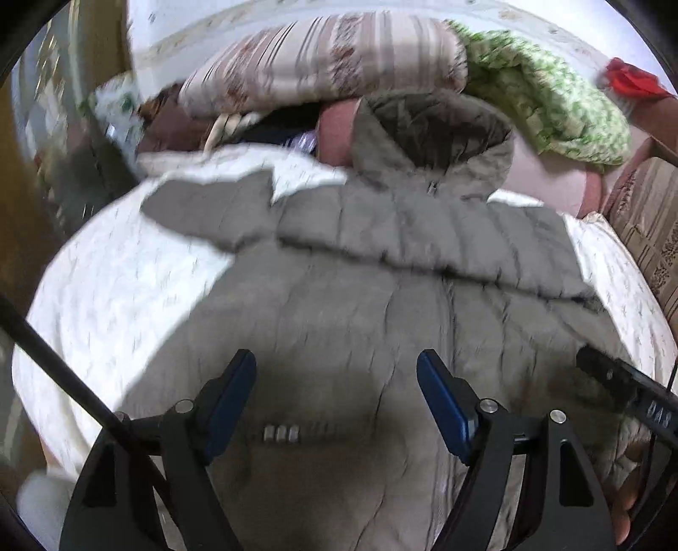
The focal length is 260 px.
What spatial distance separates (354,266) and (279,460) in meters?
0.20

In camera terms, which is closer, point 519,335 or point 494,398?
point 494,398

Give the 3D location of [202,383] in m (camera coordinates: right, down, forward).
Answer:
(-0.112, 0.082, 0.183)

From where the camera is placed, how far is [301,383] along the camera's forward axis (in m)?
0.19

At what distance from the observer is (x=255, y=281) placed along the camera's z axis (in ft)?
0.87

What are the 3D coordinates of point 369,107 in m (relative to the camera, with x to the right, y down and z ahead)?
(0.056, -0.316, 0.390)

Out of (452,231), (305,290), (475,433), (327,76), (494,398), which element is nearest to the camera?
(475,433)

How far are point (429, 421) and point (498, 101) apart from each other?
0.74 metres

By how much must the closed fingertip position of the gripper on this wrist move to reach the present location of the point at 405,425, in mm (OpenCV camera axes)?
(48, 66, 31)

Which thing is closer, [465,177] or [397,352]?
[397,352]

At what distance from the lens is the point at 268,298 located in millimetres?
250

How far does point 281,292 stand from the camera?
0.837ft

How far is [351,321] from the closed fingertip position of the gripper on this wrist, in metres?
0.10

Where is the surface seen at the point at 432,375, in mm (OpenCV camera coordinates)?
(38, 37, 95)

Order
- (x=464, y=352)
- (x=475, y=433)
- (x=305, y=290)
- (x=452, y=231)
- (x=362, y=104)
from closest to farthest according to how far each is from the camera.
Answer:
1. (x=475, y=433)
2. (x=464, y=352)
3. (x=305, y=290)
4. (x=452, y=231)
5. (x=362, y=104)

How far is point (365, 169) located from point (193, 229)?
314mm

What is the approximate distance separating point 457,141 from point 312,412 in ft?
1.66

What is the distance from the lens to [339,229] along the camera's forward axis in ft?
0.94

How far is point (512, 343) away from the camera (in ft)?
0.67

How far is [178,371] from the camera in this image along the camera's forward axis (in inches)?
7.26

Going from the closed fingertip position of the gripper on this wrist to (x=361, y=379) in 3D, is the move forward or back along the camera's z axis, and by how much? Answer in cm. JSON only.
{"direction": "forward", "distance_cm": 5.9}

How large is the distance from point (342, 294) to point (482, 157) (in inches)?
14.96

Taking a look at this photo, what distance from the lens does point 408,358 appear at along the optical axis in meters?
0.20

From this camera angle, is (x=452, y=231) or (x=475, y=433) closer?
(x=475, y=433)

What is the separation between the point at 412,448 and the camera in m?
0.15

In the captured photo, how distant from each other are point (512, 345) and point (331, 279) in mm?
195

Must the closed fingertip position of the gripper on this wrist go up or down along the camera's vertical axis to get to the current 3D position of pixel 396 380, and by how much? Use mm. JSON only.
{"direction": "down", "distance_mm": 40}
